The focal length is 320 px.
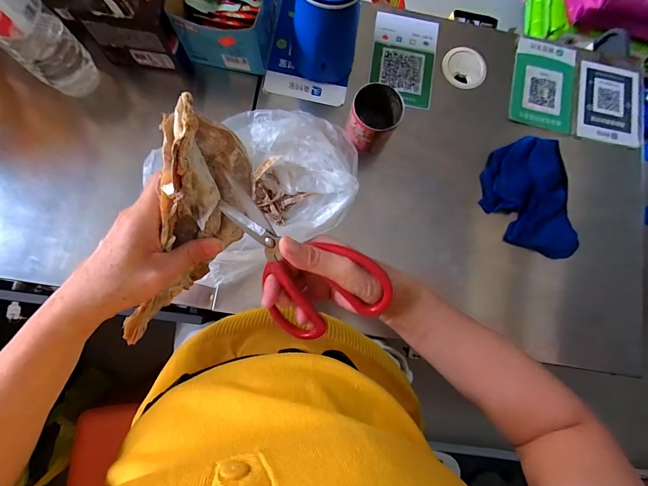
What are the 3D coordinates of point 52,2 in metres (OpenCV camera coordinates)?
(-0.337, -0.299, 0.391)

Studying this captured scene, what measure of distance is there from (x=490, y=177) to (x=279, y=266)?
1.153ft

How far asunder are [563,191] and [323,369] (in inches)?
17.21

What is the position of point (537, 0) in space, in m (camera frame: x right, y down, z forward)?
(0.922, -1.049, 1.363)

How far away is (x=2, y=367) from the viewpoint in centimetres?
21.5

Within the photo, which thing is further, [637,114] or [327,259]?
[637,114]

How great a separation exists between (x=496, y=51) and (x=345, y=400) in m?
0.557

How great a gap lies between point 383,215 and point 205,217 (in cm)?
27.0

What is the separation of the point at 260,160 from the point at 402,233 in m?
0.217

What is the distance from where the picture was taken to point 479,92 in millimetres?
486

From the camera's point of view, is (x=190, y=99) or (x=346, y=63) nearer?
(x=190, y=99)

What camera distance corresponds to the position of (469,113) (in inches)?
18.86

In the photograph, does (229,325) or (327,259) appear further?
(229,325)

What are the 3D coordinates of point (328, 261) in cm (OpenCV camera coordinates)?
(0.3, 1.4, 24.2)

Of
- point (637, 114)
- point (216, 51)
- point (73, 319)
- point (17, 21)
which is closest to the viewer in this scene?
point (73, 319)

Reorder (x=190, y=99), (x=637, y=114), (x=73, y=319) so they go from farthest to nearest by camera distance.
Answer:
(x=637, y=114), (x=73, y=319), (x=190, y=99)

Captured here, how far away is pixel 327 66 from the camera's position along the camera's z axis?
43.1cm

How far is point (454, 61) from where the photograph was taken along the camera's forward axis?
0.488 m

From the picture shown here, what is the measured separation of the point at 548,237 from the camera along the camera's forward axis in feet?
1.464

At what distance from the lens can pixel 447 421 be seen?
2.839 ft

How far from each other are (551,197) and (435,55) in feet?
0.899

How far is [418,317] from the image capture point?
0.909 ft

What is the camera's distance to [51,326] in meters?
0.222
